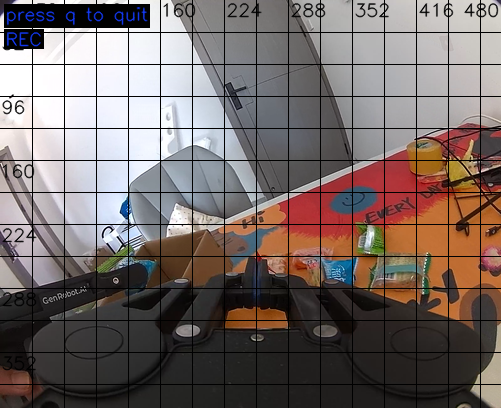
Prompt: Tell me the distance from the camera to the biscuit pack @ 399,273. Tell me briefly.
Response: Roughly 0.23 m from the viewpoint.

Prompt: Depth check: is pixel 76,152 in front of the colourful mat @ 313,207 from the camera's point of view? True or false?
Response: false

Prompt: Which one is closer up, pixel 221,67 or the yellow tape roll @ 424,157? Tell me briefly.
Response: The yellow tape roll @ 424,157, I think.

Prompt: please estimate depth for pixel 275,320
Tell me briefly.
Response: Its depth is about 0.28 m.

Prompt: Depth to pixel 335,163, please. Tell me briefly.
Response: Looks like 2.02 m.

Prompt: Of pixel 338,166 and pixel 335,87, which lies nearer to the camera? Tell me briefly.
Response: Pretty sure it's pixel 335,87.

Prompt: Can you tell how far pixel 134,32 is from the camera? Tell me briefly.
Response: Roughly 1.37 m.

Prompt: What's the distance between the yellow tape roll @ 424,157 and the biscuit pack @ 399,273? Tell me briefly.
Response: It comes to 0.27 m.

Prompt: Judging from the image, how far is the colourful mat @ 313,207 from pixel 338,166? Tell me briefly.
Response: Somewhere around 1.72 m.

